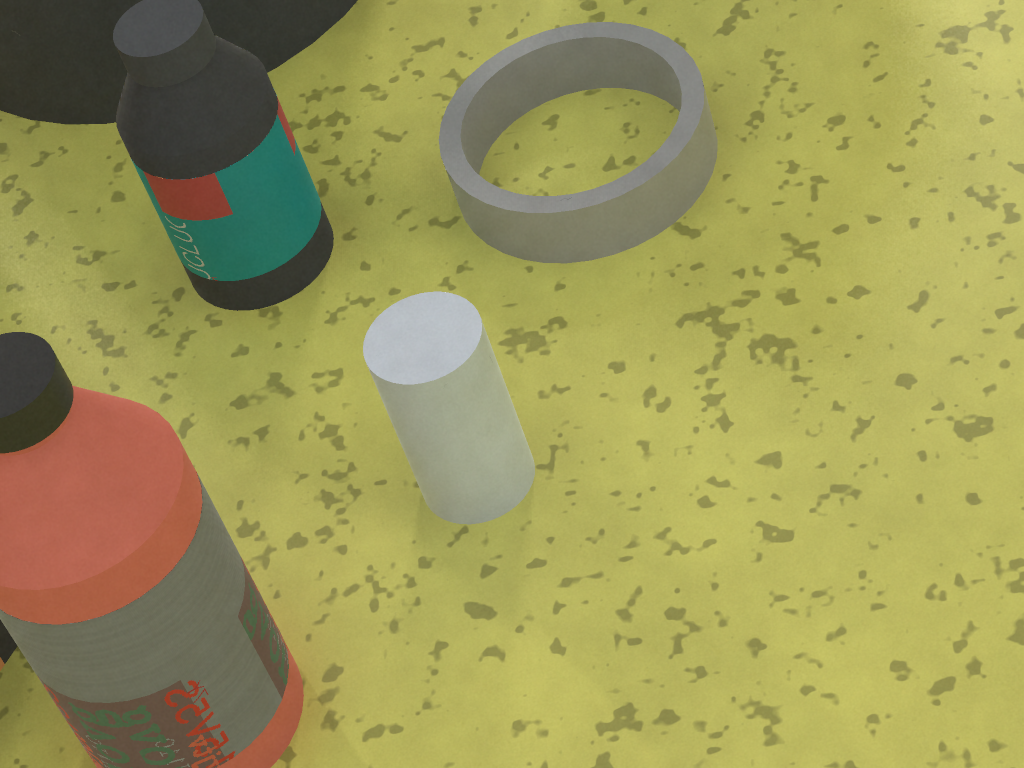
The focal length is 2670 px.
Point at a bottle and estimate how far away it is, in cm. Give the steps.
Location: (218, 159)
Opposite edges: (142, 181), (285, 119)
Size in the image = sqrt((285 - 142)**2 + (181 - 119)**2) = 156 px
Physical size ~ 5.1 cm
Distance = focal length * physical size / size in the image = 2670 * 5.1 / 156 = 87.3 cm
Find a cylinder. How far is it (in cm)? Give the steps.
Location: (450, 406)
Opposite edges: (405, 298), (498, 516)
Size in the image = sqrt((498 - 405)**2 + (516 - 298)**2) = 237 px
Physical size ~ 7.5 cm
Distance = focal length * physical size / size in the image = 2670 * 7.5 / 237 = 84.5 cm
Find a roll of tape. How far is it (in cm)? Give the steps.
Location: (607, 205)
Opposite edges: (449, 176), (709, 108)
Size in the image = sqrt((709 - 449)**2 + (176 - 108)**2) = 269 px
Physical size ~ 8.9 cm
Distance = focal length * physical size / size in the image = 2670 * 8.9 / 269 = 88.3 cm
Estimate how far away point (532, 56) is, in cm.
92.2
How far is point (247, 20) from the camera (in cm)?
96.6
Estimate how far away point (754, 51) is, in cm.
92.9
